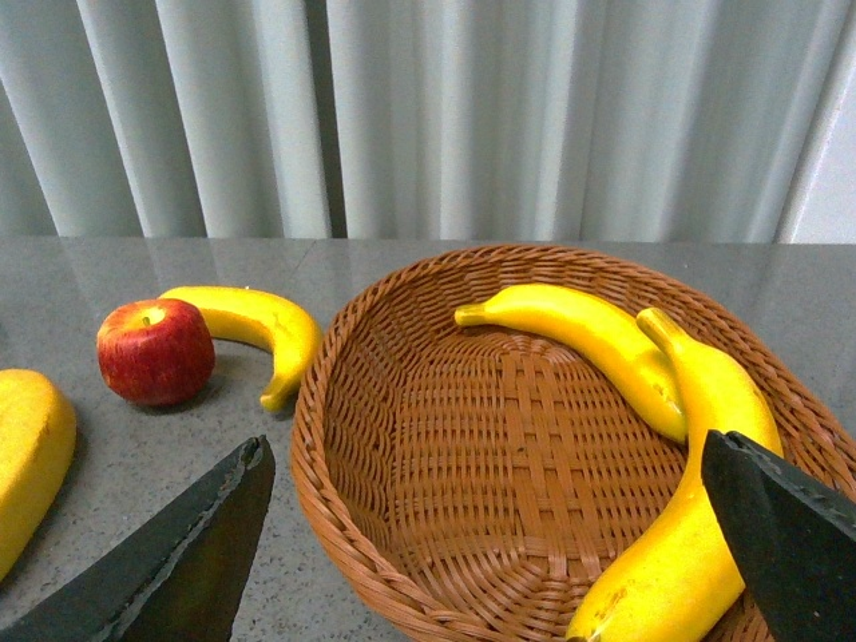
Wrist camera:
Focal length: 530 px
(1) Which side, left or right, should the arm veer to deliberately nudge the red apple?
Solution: Left
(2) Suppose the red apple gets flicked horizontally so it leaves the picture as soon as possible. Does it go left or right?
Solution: Left
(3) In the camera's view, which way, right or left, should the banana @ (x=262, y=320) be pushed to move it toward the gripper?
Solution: Right
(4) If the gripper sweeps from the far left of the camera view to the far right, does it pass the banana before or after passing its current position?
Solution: Before
